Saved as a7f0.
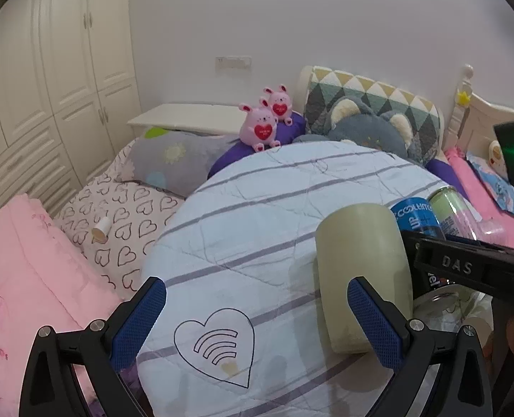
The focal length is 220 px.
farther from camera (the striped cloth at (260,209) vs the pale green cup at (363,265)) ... The striped cloth.
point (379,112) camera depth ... 0.78 m.
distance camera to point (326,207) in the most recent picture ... 0.26 m.
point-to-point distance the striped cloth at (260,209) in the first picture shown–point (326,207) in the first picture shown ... 0.08 m.
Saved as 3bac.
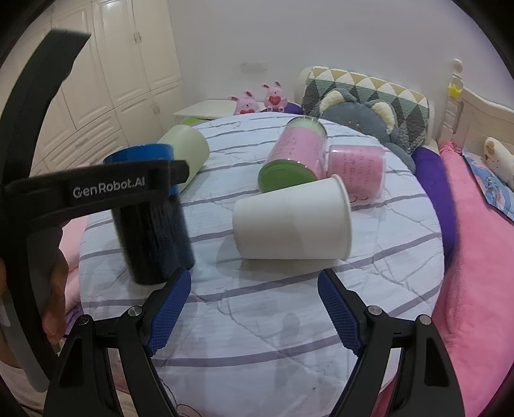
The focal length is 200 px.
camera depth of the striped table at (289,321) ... 0.14 m.
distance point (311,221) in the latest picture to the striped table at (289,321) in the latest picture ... 0.08 m.
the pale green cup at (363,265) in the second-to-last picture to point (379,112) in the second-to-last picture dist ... 0.91 m.
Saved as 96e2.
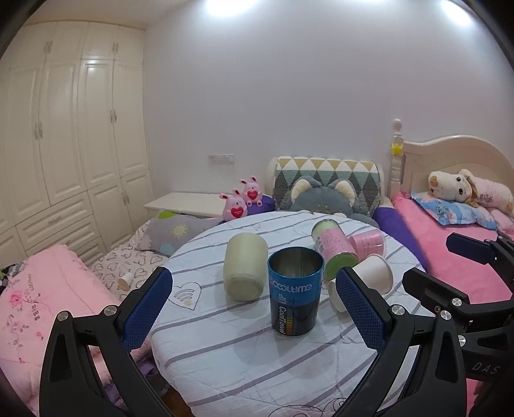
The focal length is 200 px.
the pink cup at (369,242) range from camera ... 0.33 m.
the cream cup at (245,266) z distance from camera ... 0.29 m.
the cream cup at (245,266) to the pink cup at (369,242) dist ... 0.24 m.
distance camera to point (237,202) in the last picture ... 0.87 m.
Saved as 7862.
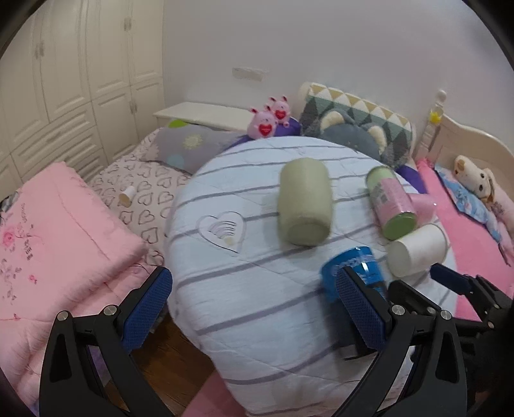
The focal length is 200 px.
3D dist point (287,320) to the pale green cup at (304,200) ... 0.13 m.
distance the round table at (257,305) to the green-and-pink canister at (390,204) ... 0.24 m.
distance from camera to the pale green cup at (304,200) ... 0.22 m.
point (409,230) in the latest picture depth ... 0.24 m.
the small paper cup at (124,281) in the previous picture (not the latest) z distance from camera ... 0.85 m.
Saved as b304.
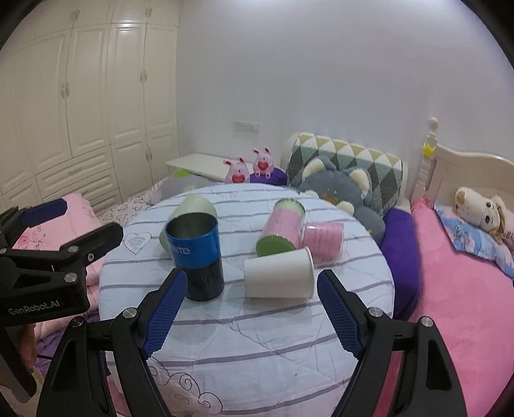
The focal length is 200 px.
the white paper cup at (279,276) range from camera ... 0.24 m.
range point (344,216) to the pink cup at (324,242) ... 0.19 m.
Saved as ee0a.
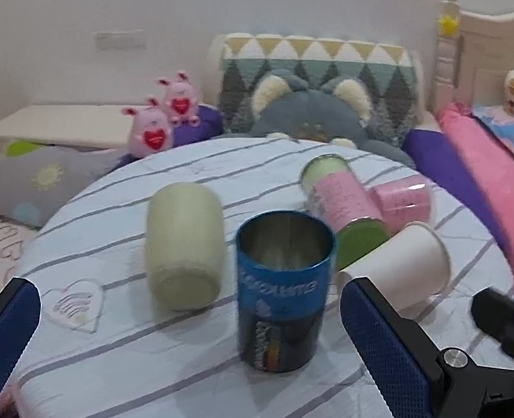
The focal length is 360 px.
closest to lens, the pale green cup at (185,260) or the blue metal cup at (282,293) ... The blue metal cup.
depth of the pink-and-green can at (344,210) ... 0.34 m.
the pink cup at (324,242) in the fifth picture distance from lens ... 0.32 m.
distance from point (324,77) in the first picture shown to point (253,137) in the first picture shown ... 0.56 m.
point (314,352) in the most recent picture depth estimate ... 0.27 m.
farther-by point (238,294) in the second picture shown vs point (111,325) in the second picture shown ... 0.10 m.
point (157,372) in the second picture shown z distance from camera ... 0.11 m.
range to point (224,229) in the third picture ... 0.53 m.
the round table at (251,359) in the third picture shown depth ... 0.19 m.
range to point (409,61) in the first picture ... 0.69 m.
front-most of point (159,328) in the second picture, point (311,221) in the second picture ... Point (159,328) in the second picture.
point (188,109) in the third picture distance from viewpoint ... 1.49 m.
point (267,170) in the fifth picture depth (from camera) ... 1.07 m.
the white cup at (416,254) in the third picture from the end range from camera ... 0.18 m.
